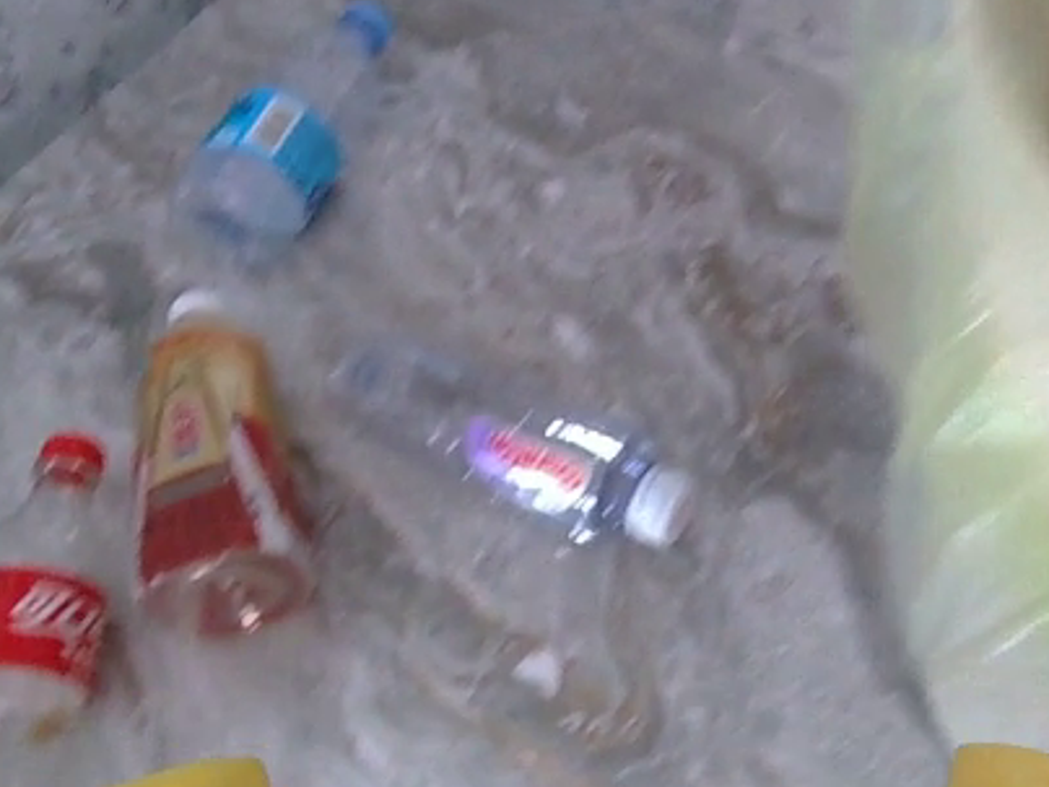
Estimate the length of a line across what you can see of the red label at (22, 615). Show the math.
True span ≈ 4.2 cm
Edge pixels: (16, 665), (28, 567)
Apparent span = √((28 − 16)² + (665 − 567)²) = 99 px
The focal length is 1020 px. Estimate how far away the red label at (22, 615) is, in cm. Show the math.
Depth = focal length × true span ÷ apparent span = 1020 × 4.2 ÷ 99 = 43.3 cm
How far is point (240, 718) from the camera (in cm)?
44.3
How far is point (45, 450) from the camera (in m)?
0.487
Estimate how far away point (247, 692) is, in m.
0.449
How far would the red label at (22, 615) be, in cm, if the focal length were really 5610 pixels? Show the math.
Depth = focal length × true span ÷ apparent span = 5610 × 4.2 ÷ 99 = 238.0 cm
